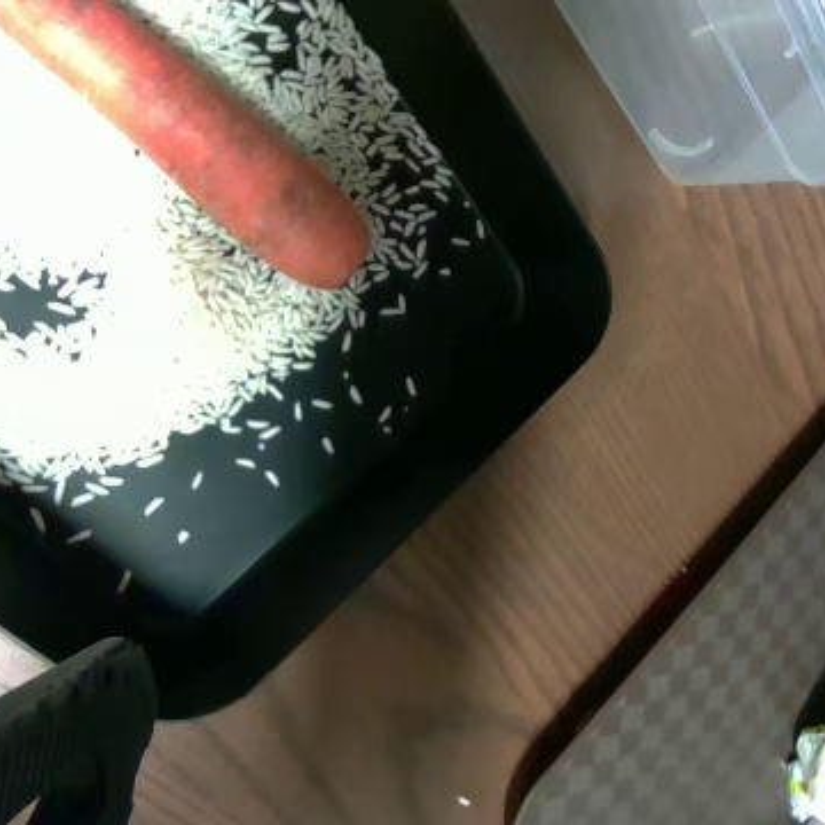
Query: Would the fingertips move past the black tray at (x=216, y=626) with the gripper advancing 20 centimeters? Reply YES or NO.
Result: YES
Query: Would the fingers be to the right of the carrot in this picture? Reply YES or NO.
Result: YES
Query: As pictured, are the gripper fingers to the left or the right of the black tray at (x=216, y=626)?
Result: right
